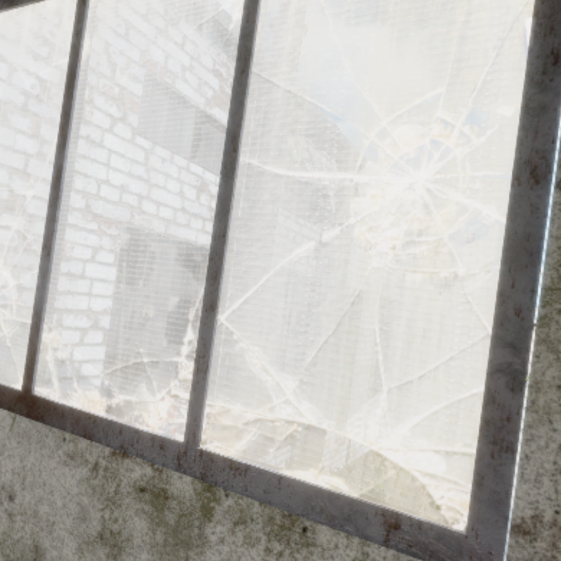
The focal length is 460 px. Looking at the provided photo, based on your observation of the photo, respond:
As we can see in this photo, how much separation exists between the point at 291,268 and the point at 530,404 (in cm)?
1175

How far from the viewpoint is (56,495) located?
147 centimetres

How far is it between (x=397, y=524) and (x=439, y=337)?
3549cm

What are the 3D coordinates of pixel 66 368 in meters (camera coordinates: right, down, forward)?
(-3.15, 1.34, 7.08)

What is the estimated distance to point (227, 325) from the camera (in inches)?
408

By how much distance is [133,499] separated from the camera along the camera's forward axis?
1.31 metres

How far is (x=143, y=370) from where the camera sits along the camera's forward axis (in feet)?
87.7

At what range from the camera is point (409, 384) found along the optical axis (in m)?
20.5

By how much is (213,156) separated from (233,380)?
10840 mm

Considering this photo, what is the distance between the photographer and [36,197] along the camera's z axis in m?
6.52

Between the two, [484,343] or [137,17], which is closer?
[137,17]

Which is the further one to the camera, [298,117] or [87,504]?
[298,117]

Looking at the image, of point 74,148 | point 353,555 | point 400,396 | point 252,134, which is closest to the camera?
point 353,555

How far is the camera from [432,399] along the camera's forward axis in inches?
1239

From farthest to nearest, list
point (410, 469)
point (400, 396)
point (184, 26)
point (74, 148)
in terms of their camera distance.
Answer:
point (400, 396), point (410, 469), point (184, 26), point (74, 148)

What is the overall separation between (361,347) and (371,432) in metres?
4.82

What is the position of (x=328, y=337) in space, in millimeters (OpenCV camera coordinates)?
(1354, 1583, 12435)

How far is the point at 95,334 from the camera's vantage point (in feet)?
24.5

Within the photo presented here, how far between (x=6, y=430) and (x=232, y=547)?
0.96m

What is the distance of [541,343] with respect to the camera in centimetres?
84

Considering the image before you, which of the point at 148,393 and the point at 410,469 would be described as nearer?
the point at 410,469

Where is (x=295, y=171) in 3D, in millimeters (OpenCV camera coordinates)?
(447, -2828, 12319)

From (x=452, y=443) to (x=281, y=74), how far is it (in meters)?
20.6
